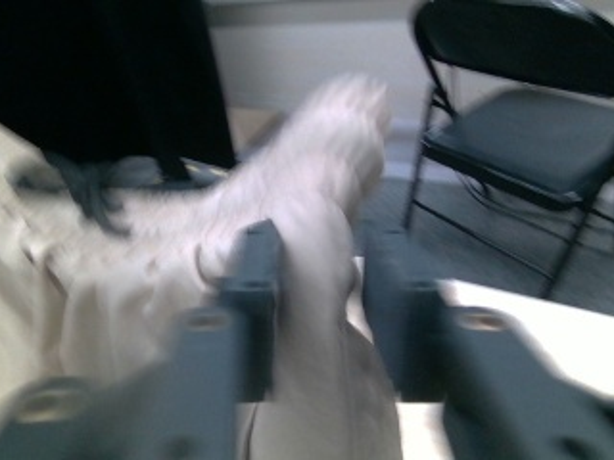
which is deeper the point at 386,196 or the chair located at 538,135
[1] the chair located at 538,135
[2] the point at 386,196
[2]
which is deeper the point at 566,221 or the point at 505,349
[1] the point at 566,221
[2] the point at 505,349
[1]
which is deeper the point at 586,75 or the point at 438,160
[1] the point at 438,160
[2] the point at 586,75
[1]
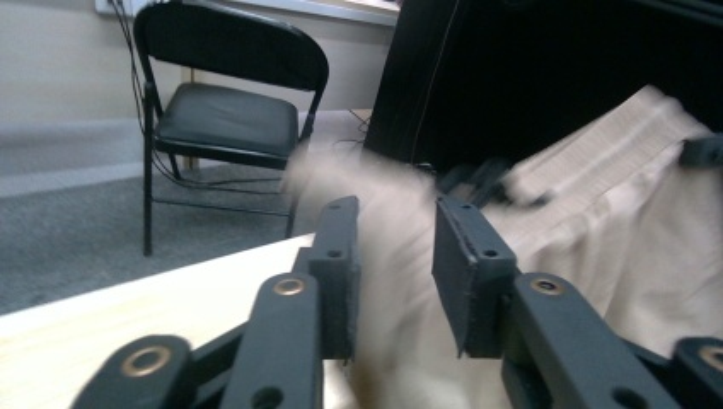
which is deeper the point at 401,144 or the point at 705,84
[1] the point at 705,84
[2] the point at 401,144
[2]
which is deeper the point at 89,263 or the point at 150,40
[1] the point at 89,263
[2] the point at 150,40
[1]
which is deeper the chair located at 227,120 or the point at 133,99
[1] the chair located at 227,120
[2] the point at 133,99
[2]
